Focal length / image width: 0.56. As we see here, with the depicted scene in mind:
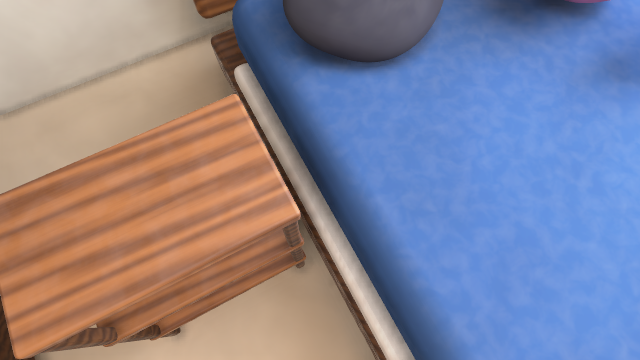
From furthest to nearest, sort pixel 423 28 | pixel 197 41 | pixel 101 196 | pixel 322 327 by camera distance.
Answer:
pixel 197 41
pixel 322 327
pixel 423 28
pixel 101 196

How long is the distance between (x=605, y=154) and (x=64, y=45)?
6.306 ft

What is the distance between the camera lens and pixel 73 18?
1414 mm

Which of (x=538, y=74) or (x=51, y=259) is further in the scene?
(x=538, y=74)

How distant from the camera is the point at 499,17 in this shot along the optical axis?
113.4 cm

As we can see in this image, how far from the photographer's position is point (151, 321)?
35.82 inches

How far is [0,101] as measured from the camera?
61.50 inches

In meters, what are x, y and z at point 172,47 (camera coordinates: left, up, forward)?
(0.705, 0.633, 1.759)

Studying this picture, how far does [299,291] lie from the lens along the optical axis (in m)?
1.378

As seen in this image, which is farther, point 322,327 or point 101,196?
point 322,327

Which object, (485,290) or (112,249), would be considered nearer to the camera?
(112,249)

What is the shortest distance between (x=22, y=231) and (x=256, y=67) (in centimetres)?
73.8

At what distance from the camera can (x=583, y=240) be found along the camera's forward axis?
2.930 ft

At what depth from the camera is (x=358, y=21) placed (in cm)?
96.2

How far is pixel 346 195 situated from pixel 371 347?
21.05 inches

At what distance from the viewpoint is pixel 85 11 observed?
141.4 cm

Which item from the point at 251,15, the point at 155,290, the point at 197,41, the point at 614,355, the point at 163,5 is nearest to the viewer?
the point at 155,290

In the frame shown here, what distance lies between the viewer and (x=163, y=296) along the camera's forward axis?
0.928 meters

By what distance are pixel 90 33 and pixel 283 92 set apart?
3.270ft

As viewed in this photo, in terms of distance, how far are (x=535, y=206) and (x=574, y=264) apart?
0.156 meters

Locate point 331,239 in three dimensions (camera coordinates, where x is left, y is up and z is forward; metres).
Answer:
(-0.035, -0.183, 1.129)

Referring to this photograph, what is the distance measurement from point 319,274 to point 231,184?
2.524ft

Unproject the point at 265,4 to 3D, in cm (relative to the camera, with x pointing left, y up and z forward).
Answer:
(16.9, 54.3, 113.8)
